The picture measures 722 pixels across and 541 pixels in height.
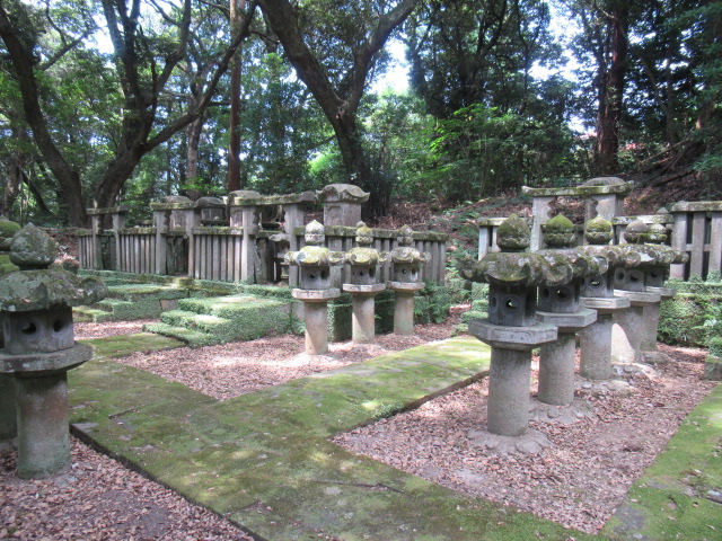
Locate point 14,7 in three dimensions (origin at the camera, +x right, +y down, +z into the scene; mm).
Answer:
(-10035, -7620, 12852)

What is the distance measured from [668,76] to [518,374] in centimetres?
1438

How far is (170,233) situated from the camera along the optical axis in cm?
960

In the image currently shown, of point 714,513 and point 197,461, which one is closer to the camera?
point 714,513

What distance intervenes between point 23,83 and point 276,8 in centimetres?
726

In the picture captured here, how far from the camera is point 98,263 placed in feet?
36.6

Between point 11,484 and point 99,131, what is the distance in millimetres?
19865

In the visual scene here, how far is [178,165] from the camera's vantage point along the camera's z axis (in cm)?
2478

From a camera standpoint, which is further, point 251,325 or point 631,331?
point 251,325

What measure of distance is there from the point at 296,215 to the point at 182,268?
13.0 ft

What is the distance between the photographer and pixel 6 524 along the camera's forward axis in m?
2.30

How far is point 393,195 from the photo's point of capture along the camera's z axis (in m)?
15.2

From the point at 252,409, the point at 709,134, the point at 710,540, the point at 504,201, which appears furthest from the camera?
the point at 504,201

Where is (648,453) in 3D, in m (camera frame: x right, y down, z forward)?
(2.11, 1.35, 3.26)

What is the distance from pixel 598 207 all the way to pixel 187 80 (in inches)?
856

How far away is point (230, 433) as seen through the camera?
11.0 feet

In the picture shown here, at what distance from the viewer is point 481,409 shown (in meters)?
4.05

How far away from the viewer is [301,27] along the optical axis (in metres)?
14.1

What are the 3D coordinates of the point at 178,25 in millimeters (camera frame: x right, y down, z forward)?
(-5565, -7495, 13570)

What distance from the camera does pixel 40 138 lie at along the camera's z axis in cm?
1279

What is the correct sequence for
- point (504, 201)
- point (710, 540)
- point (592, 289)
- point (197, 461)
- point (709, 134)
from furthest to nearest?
point (504, 201) > point (709, 134) > point (592, 289) > point (197, 461) > point (710, 540)

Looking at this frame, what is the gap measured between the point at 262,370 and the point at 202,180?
1551 centimetres

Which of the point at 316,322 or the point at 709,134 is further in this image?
the point at 709,134
